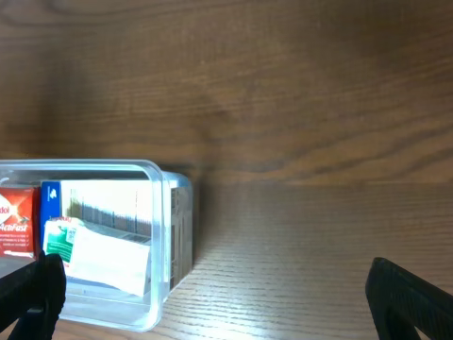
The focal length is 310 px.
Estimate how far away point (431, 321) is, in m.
0.068
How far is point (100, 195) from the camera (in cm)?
32.4
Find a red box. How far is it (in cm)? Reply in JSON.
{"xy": [13, 201], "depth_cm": 32.8}
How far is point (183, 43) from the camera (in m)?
0.337
